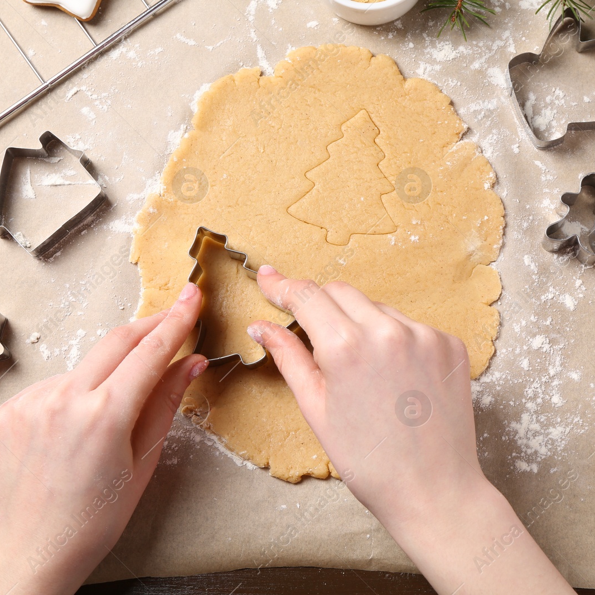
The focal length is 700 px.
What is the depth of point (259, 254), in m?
0.389
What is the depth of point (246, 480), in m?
0.379
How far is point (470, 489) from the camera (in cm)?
33.5
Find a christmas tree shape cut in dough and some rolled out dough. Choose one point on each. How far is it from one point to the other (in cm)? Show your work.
Christmas tree shape cut in dough: pixel (348, 187), depth ~ 39.6 cm
Rolled out dough: pixel (321, 224), depth ~ 39.2 cm
Gap in the image plane ~ 2.6 cm
Depth gap = 39.6 - 39.2 = 0.4 cm
Total distance = sqrt(gap in the image plane**2 + depth gap**2) = sqrt(2.6**2 + 0.4**2) = 2.6 cm
